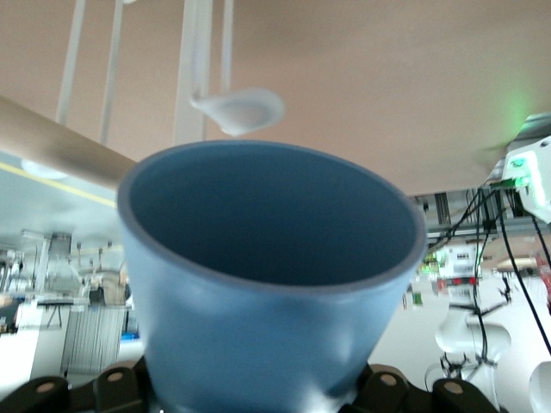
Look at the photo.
camera-to-point <280, 30> minus camera-to-cup near <268, 293>?
Answer:
20.6 centimetres
camera-to-point <425, 183> minus camera-to-point <496, 43>?
Answer:
33.3 centimetres
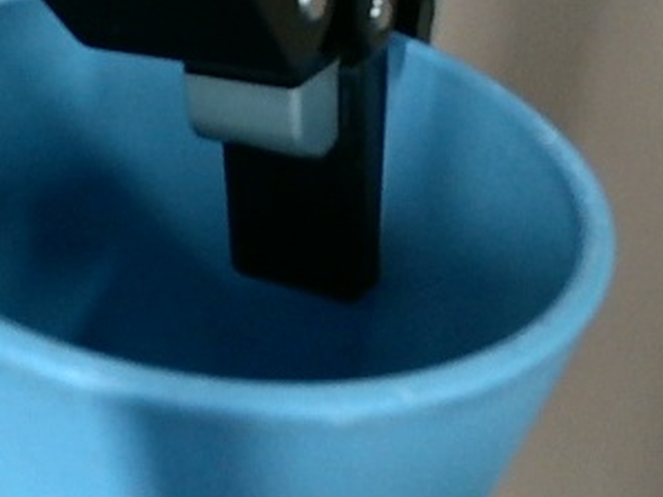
camera-to-point <595, 36> minus camera-to-point <424, 80>?
Answer:
31.6 centimetres
camera-to-point <162, 285> minus camera-to-point <227, 158>?
Answer:
2.5 centimetres
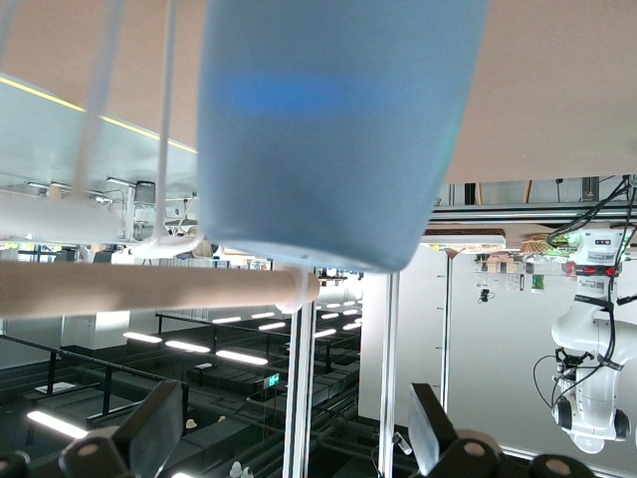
camera-to-rack near <149, 284> minus camera-to-light-blue cup near <333, 129>?
Answer:
2.5 centimetres
camera-to-point <610, 154> minus camera-to-point <382, 58>?
Answer:
39.6 centimetres
